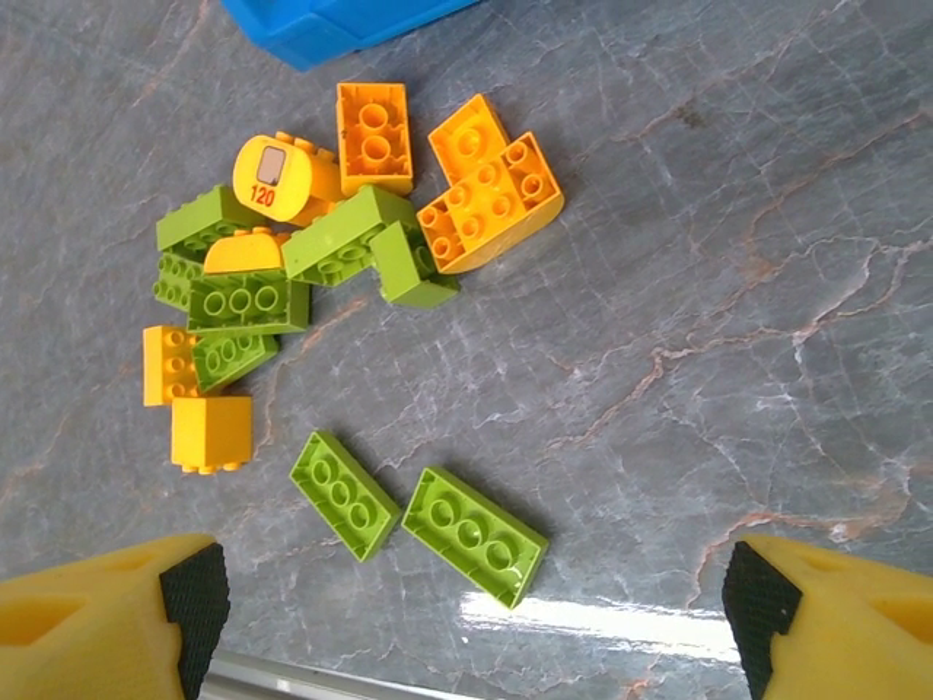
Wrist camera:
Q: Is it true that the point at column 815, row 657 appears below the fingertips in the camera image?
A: yep
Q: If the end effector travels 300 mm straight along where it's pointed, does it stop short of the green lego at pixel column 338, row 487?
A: nope
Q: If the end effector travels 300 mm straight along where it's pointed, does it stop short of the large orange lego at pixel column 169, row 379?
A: nope
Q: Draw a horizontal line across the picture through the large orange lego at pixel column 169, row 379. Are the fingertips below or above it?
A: below
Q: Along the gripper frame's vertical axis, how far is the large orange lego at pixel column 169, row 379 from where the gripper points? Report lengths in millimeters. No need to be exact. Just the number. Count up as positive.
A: -95
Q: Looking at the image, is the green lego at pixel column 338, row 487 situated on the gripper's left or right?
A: left
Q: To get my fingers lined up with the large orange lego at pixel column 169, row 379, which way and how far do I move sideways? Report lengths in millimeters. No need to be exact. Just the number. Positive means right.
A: -182
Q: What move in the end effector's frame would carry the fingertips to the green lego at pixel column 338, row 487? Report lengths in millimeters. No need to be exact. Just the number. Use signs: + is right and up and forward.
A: -69, -121, 162
